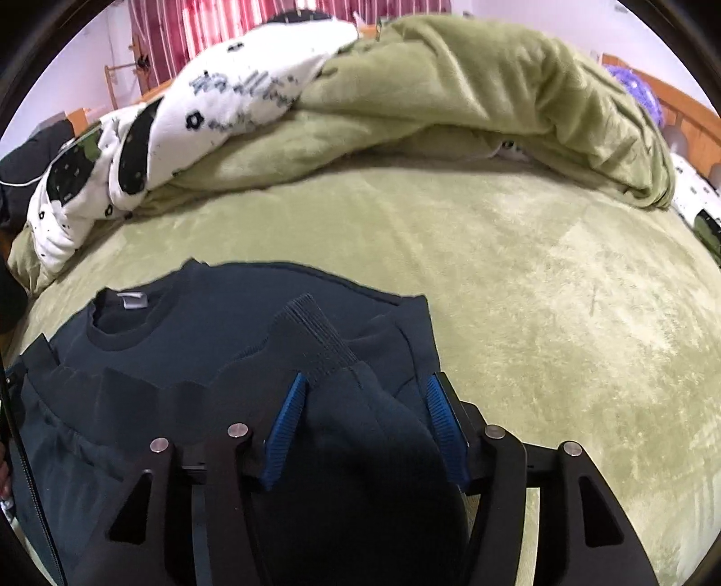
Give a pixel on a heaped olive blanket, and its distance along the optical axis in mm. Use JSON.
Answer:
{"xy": [473, 90], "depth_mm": 235}

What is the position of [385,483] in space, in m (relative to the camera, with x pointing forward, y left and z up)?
(0.102, -0.008, -0.076)

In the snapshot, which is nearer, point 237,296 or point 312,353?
point 312,353

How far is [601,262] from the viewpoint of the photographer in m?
0.206

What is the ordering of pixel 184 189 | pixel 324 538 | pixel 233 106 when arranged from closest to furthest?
pixel 324 538
pixel 233 106
pixel 184 189

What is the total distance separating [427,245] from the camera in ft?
0.754

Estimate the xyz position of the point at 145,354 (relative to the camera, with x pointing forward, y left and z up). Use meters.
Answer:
(0.173, 0.182, -0.039)

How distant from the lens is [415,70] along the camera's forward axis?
0.229 m

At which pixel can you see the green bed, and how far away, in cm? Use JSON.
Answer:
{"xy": [518, 271], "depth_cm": 20.6}

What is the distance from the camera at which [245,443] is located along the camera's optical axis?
0.069 metres

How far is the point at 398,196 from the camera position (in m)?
0.285

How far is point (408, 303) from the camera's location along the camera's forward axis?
0.175 m

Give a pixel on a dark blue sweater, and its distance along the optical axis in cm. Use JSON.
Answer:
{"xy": [216, 343], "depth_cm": 17.6}

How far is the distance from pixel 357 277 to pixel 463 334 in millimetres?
89

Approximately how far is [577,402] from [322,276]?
198 millimetres

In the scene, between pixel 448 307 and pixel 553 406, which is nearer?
pixel 553 406

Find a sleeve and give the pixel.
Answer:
[361, 406]

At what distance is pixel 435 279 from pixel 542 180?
0.286 meters

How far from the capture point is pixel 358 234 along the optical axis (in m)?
0.246

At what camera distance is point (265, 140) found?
0.297 m

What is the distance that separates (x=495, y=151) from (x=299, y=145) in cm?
29.4
